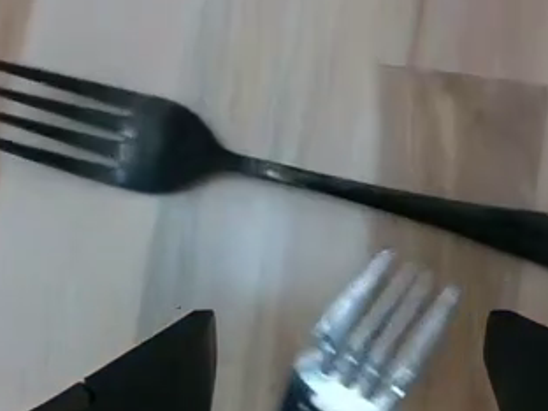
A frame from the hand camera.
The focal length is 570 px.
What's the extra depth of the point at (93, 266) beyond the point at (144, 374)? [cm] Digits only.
6.4
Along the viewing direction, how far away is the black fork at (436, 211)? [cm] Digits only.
12.9
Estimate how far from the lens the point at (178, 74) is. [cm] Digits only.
14.3
